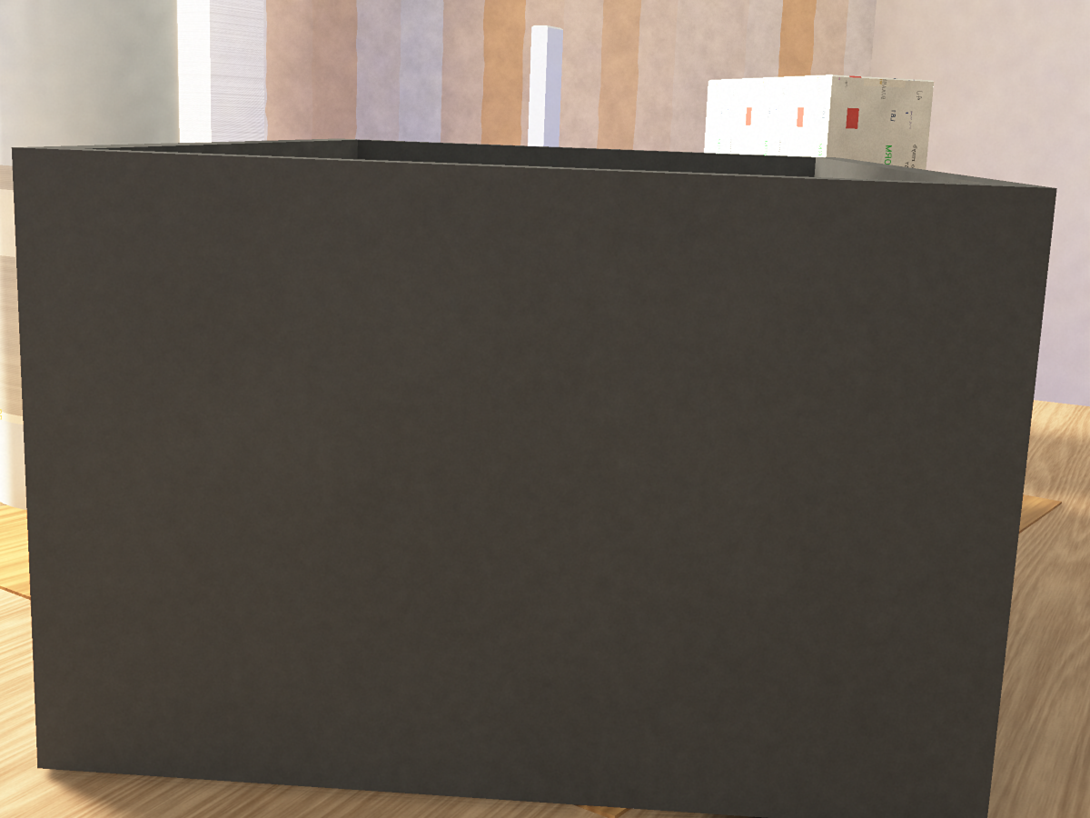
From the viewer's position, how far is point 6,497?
63.2cm

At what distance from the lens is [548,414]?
35.1 centimetres

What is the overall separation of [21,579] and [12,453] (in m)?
0.11

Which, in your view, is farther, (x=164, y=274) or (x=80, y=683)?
(x=80, y=683)

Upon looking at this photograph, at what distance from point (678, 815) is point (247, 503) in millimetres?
143

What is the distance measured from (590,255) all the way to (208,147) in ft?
0.59

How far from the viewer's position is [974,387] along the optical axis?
34.2 centimetres

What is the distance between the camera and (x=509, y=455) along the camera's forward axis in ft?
1.16

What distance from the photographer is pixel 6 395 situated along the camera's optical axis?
61.9 cm

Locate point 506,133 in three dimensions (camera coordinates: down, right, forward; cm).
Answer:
(-85.4, -12.0, 423.6)

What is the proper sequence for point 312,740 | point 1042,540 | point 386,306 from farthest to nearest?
point 1042,540, point 312,740, point 386,306

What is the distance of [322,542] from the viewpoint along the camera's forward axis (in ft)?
1.19

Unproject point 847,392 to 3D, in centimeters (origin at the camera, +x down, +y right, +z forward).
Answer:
(-0.4, 7.6, 34.4)

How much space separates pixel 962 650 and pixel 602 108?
13.537ft

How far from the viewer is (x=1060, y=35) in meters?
3.95

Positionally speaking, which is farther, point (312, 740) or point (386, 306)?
point (312, 740)

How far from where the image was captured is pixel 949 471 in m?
0.35

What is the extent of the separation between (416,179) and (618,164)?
14.55 inches

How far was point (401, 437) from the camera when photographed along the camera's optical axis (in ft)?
1.16

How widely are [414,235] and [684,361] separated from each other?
0.246 ft

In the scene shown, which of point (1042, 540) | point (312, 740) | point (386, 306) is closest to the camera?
point (386, 306)

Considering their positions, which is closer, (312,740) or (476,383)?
(476,383)

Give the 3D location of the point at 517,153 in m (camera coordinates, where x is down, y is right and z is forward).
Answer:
(-0.131, -0.014, 0.701)
